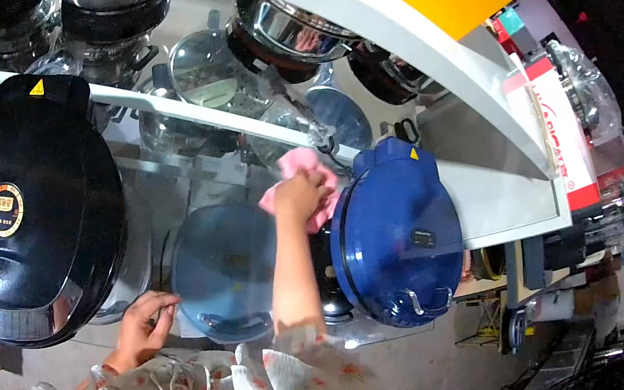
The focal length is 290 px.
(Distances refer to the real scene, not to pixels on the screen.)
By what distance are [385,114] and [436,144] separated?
454 millimetres

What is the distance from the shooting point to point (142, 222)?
2.106 feet

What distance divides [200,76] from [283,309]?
2.317 feet

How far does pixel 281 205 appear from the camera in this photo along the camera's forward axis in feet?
1.528

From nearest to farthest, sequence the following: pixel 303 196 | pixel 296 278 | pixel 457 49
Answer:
pixel 457 49
pixel 296 278
pixel 303 196

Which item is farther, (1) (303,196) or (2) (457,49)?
(1) (303,196)

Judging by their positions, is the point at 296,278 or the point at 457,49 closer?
the point at 457,49

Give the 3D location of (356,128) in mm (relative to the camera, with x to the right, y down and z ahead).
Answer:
(167, -247, 1049)

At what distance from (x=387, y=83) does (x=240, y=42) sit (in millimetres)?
428

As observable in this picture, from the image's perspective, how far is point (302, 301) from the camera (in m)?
0.402

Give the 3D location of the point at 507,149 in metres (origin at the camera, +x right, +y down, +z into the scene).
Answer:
(0.496, -0.112, 0.598)

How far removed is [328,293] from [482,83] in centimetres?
112.7

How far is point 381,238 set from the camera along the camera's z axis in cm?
51.7

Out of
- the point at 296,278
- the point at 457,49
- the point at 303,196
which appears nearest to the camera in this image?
the point at 457,49

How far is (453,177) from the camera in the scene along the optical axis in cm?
74.8

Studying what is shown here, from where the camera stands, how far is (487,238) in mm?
646

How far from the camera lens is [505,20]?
8.628 feet

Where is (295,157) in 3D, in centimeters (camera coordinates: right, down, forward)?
(-3.1, -7.2, 56.1)

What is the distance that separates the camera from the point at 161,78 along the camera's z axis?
2.130 feet

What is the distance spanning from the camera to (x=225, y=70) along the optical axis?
0.812 metres

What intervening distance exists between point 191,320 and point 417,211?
0.585 metres

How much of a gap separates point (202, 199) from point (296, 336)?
720 mm
